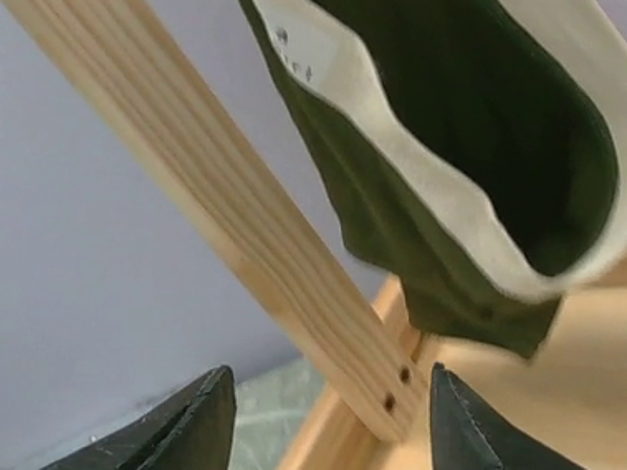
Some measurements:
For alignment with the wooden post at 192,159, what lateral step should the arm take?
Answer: Left by 6.7 cm
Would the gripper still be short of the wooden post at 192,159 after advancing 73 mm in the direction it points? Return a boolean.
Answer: True
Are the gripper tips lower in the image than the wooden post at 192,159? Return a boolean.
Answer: True
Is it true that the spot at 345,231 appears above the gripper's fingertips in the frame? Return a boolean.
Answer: True
